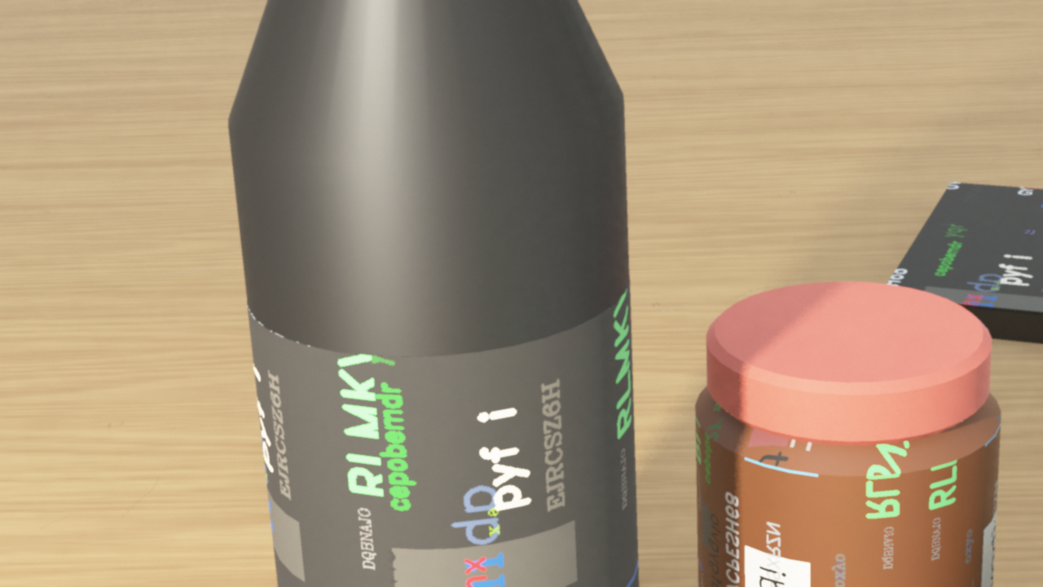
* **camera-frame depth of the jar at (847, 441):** 40.5cm.
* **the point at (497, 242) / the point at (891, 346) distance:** 12.5cm.
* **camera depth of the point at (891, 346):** 41.9cm.
